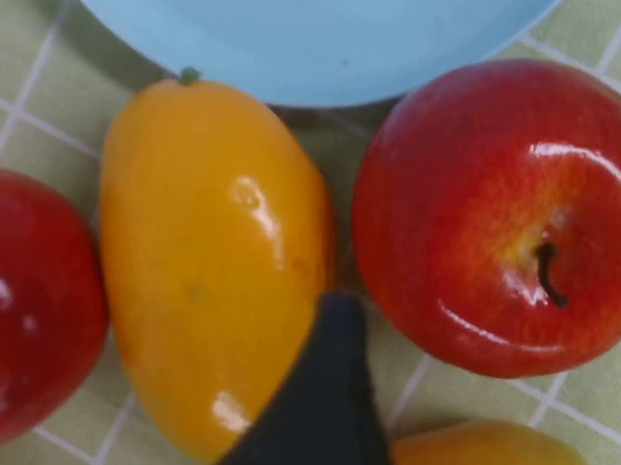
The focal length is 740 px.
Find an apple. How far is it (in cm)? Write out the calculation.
Location: (515, 198)
Edge pixels: (515, 59), (515, 376)
Size in pixels = 376 - 59 = 317 px
Physical size ≈ 8.0 cm
Distance = focal length · physical size / size in pixels = 740 · 8.0 / 317 = 18.7 cm
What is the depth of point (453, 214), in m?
0.177
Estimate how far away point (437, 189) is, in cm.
17.9
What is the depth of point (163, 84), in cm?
20.7
